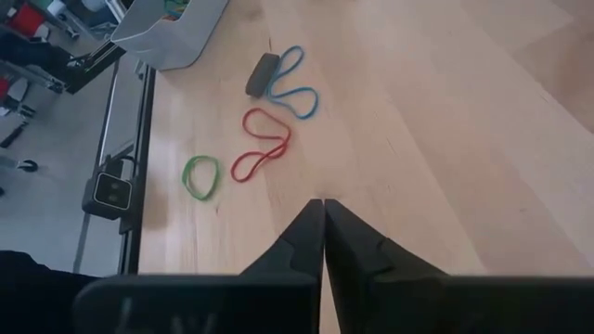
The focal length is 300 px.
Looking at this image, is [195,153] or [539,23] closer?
[539,23]

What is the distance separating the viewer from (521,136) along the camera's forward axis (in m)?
0.206

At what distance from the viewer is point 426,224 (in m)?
0.212

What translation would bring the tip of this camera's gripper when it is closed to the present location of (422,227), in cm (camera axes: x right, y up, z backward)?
(7.8, -2.5, -10.3)

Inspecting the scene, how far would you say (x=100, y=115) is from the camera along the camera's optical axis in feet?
8.746

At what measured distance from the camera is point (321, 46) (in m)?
0.349

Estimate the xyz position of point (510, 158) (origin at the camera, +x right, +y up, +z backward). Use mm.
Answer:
(145, 6, -203)

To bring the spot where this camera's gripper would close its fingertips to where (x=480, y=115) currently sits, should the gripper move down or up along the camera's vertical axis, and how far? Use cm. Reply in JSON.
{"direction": "up", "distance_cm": 5.7}

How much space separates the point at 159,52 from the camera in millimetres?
467

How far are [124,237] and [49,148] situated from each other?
3381 millimetres

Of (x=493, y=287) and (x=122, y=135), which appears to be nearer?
(x=493, y=287)

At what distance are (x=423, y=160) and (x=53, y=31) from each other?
195.69 inches

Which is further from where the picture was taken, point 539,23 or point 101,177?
point 101,177

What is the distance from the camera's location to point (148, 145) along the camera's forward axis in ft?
1.491

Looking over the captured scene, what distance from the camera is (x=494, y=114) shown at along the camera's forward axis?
8.69 inches

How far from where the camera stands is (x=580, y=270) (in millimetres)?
163

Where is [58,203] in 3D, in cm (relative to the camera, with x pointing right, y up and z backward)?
(-187.2, -29.0, -233.7)

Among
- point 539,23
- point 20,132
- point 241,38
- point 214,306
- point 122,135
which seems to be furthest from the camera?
point 20,132

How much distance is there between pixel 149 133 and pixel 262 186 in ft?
0.867

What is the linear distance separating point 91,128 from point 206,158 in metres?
2.858

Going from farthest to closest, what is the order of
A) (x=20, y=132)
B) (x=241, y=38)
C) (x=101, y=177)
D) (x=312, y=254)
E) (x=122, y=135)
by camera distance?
1. (x=20, y=132)
2. (x=122, y=135)
3. (x=241, y=38)
4. (x=101, y=177)
5. (x=312, y=254)

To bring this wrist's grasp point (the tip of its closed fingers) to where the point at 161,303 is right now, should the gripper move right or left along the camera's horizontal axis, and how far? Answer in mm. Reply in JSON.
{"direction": "left", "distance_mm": 26}

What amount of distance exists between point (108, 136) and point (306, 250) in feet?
9.151

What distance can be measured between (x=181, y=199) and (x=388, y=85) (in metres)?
0.261

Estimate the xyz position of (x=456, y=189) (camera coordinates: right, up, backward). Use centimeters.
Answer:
(11.2, -1.6, -21.2)

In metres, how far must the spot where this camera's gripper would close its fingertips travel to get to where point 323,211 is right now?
0.018

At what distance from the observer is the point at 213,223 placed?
0.315m
